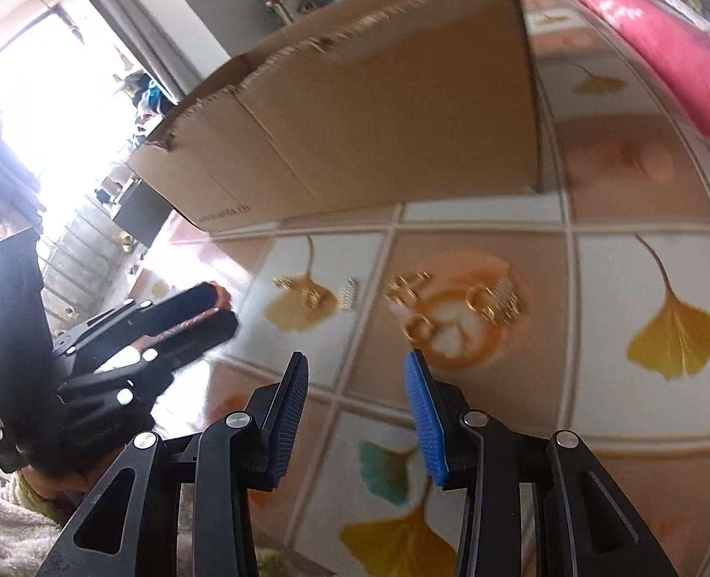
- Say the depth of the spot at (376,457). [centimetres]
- 11.1 centimeters
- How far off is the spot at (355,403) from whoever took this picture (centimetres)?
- 12.7 centimeters
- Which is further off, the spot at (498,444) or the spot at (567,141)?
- the spot at (567,141)
